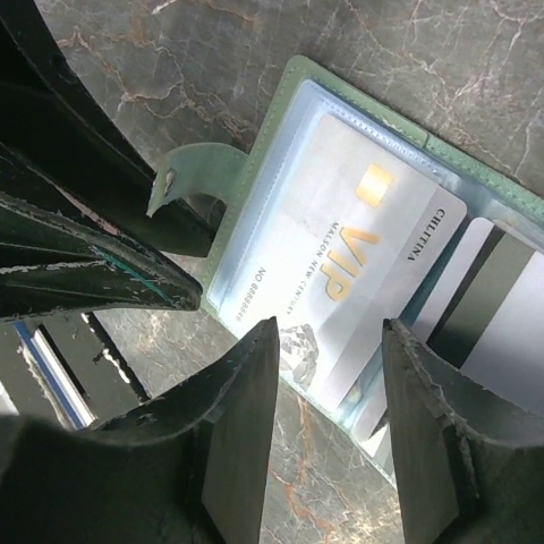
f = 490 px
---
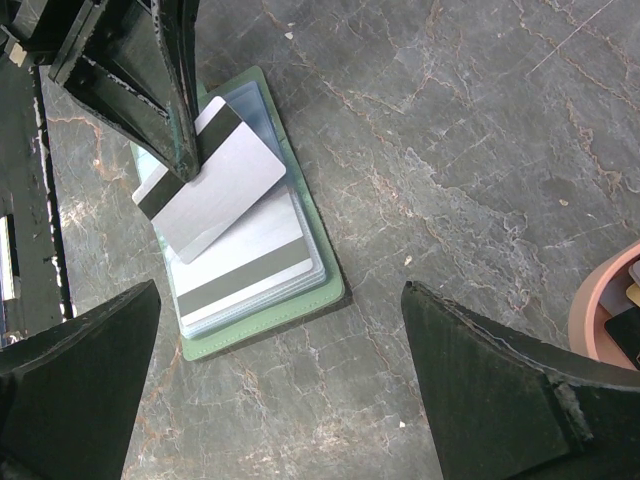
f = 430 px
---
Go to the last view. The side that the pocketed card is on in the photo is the left.
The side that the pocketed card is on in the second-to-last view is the right.
